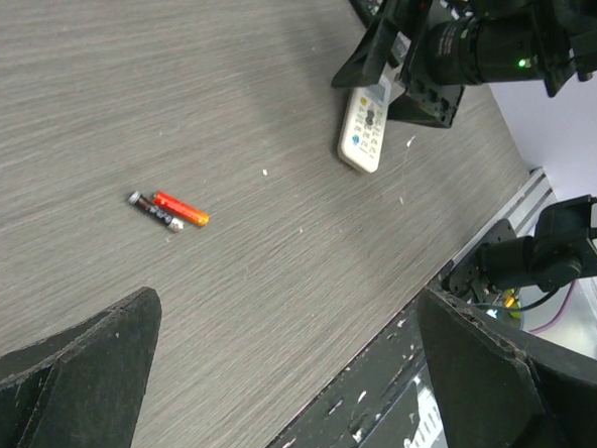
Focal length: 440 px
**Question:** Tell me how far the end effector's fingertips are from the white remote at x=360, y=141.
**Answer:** 33.0 centimeters

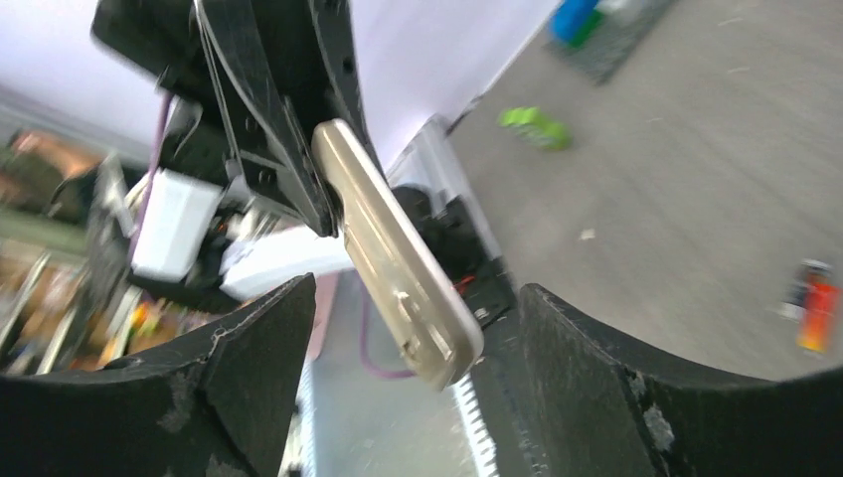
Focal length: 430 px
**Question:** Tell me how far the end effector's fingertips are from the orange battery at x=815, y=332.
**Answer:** 28.1 centimeters

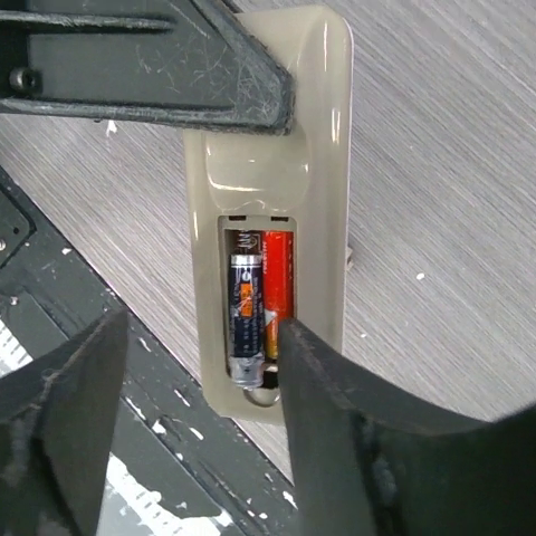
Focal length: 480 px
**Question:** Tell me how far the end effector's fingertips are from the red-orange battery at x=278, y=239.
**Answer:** 3.5 centimeters

